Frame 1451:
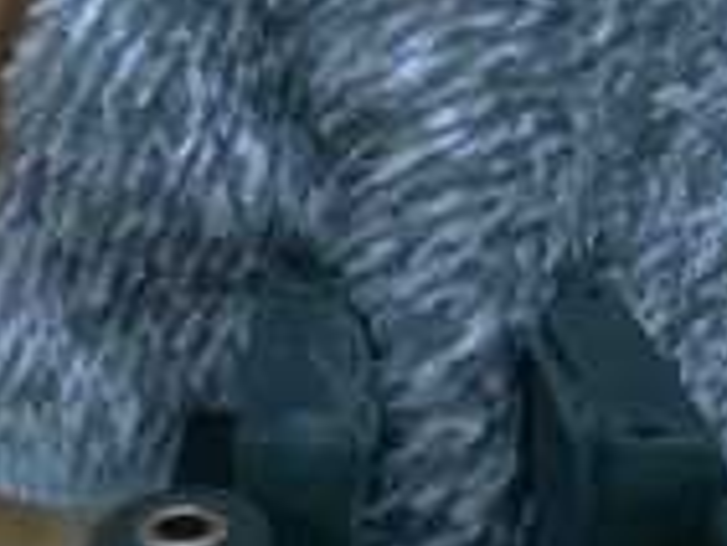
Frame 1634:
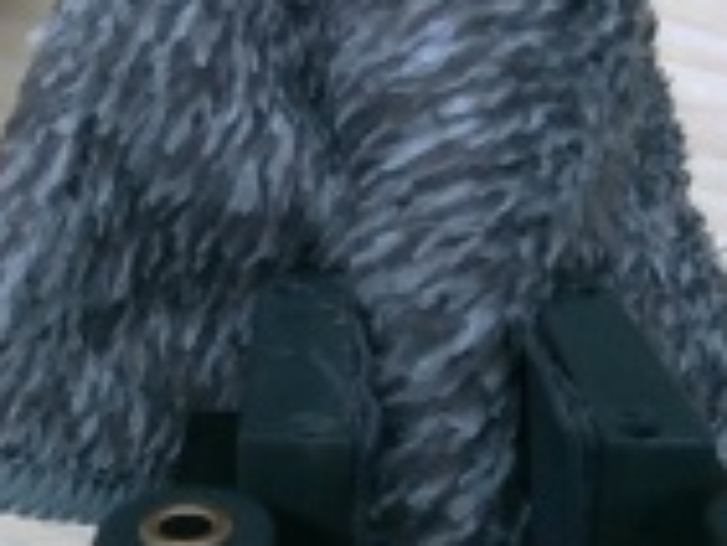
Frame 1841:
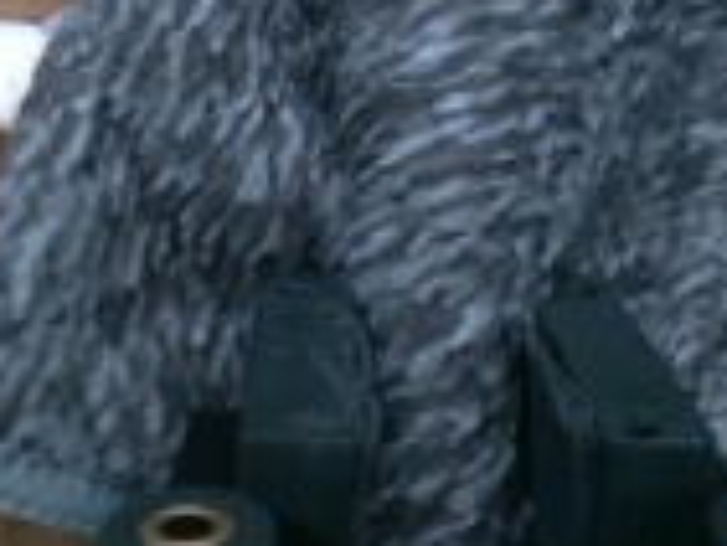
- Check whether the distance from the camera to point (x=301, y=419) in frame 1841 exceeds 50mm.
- Yes.
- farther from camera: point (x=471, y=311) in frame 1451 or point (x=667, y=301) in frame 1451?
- Point (x=667, y=301) in frame 1451.
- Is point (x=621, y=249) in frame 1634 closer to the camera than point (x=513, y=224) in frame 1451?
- No.
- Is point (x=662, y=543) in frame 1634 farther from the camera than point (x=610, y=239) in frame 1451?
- No.
